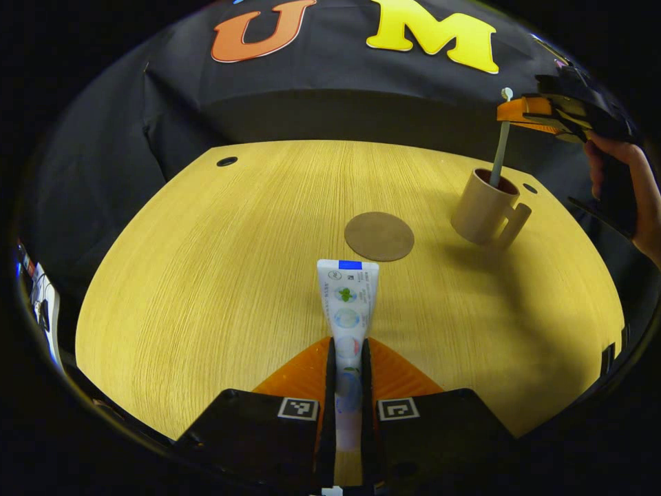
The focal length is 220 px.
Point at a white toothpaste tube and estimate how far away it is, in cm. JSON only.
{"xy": [346, 277], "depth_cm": 14.1}
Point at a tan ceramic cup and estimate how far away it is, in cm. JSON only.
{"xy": [487, 202], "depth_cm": 22.9}
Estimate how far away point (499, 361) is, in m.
0.169
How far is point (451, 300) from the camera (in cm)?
21.8
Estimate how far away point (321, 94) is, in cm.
38.2
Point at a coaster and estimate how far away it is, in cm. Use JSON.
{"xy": [380, 238], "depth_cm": 27.0}
